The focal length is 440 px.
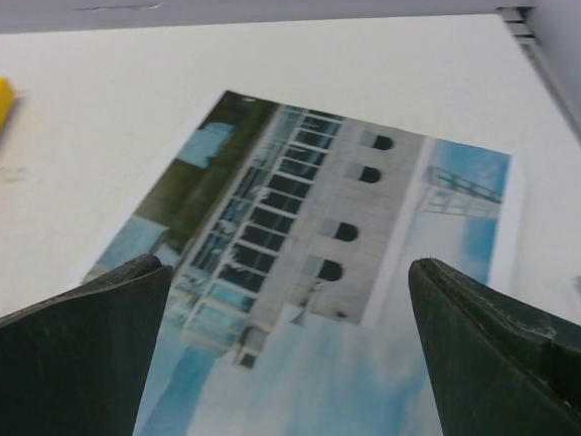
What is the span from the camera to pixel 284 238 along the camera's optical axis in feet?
1.10

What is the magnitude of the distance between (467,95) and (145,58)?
0.33 m

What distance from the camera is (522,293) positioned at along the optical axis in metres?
0.31

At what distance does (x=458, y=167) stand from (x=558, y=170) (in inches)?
3.43

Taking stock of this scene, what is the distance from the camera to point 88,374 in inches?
3.70

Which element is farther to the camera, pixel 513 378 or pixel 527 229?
pixel 527 229

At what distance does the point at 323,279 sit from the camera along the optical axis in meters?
0.32

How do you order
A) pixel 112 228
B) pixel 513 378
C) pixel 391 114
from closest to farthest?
1. pixel 513 378
2. pixel 112 228
3. pixel 391 114

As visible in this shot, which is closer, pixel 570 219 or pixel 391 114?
pixel 570 219

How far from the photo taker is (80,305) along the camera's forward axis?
96 millimetres

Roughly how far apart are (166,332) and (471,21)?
47.0 cm

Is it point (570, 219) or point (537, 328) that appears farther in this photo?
point (570, 219)

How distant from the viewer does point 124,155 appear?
381 mm

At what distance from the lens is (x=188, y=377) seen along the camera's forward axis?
27.9 cm

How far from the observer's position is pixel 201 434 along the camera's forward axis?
0.26 meters

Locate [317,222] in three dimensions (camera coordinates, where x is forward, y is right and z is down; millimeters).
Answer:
(344, 21, 3)

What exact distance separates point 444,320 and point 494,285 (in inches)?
8.82

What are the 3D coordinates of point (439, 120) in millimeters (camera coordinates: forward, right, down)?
(408, 140, -92)

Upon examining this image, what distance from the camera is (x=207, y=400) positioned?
27.2 centimetres

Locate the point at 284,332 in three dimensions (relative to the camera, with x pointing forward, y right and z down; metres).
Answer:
(0.295, -0.004, 0.077)

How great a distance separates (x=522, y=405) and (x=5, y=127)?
0.46 metres

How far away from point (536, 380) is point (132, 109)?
0.41 meters

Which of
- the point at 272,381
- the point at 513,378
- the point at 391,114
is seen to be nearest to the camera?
the point at 513,378
